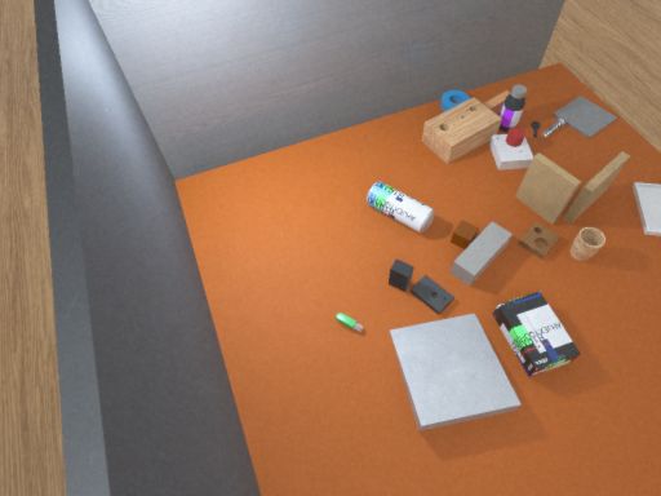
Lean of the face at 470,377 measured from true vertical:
78°
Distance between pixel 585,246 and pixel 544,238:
76 millimeters
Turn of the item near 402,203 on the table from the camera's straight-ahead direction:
49°
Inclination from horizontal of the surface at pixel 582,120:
0°
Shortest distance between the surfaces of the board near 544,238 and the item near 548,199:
25 millimeters
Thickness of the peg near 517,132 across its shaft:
35 millimeters
